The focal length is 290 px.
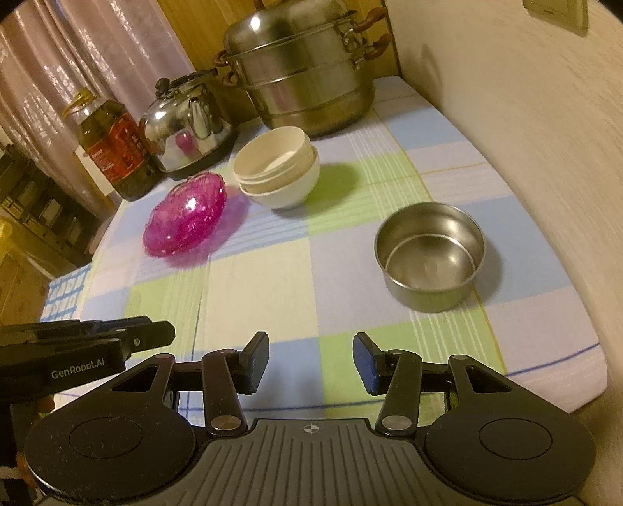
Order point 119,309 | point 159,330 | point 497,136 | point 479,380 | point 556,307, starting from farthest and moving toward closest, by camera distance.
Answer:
point 119,309 → point 497,136 → point 556,307 → point 159,330 → point 479,380

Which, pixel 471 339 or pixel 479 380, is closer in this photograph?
pixel 479 380

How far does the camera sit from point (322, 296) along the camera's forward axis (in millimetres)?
331

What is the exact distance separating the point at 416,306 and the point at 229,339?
219 millimetres

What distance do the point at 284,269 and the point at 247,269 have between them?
5.6 cm

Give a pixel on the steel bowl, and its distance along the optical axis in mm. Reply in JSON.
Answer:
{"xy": [430, 255], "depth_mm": 313}

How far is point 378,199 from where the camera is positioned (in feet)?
1.280

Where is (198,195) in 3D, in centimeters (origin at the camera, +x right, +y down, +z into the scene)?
(-20.8, -13.6, 50.2)

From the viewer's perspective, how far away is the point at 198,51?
0.547 metres

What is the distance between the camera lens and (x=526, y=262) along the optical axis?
0.861 ft

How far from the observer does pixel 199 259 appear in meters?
0.450

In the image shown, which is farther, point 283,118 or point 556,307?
point 283,118

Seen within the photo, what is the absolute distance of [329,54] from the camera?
1.292 feet

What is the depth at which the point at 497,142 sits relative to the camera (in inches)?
13.02

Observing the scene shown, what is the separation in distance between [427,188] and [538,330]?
24.1 cm

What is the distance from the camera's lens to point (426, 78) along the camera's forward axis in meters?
0.490

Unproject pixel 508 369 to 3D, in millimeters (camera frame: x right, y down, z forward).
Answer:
(184, 94, 213)

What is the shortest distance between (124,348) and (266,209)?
1.129 ft
